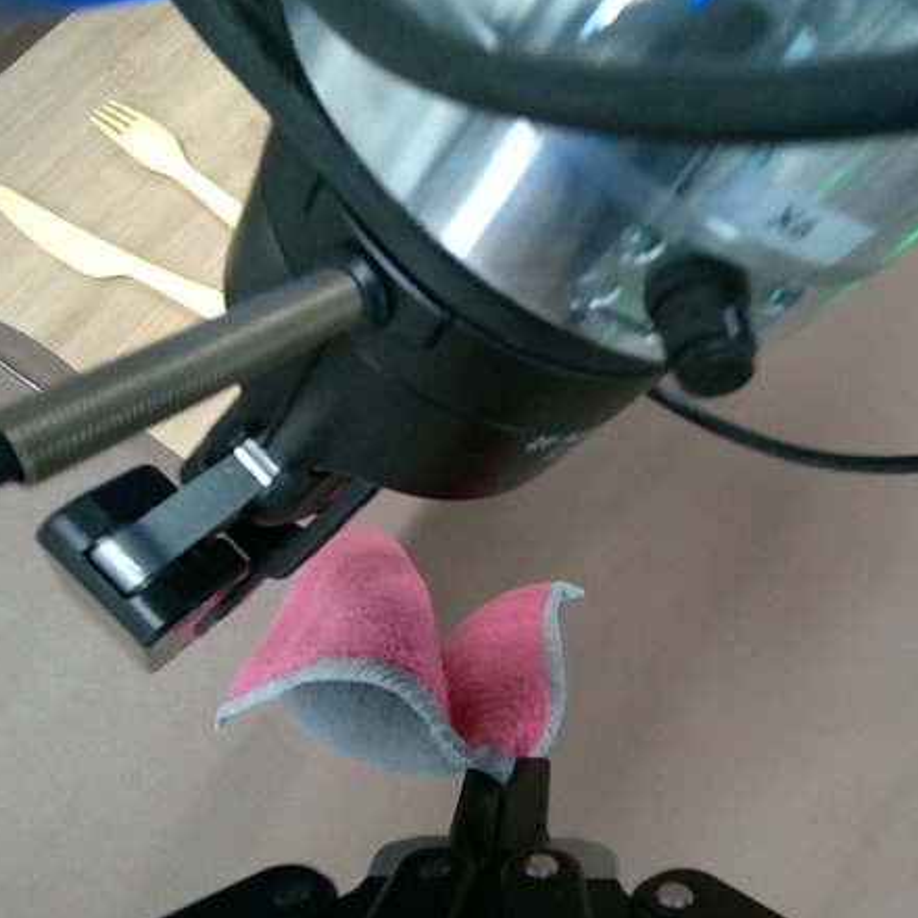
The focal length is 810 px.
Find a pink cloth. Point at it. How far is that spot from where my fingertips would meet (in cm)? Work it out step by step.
Where the fingertips would meet: pixel (506, 805), depth ≈ 16.4 cm
Pink cloth: pixel (353, 658), depth ≈ 16.0 cm
Ahead = object depth - fingertip depth = 16.0 - 16.4 = -0.4 cm
Right of the fingertips ≈ -3.0 cm
Down from the fingertips ≈ -3.1 cm
Distance = √(ahead² + right² + down²) = √((-0.4)² + (-3.0)² + (-3.1)²) = 4.3 cm
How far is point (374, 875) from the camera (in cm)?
12.5
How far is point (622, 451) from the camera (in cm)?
58.5
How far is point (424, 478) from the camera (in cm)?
16.5
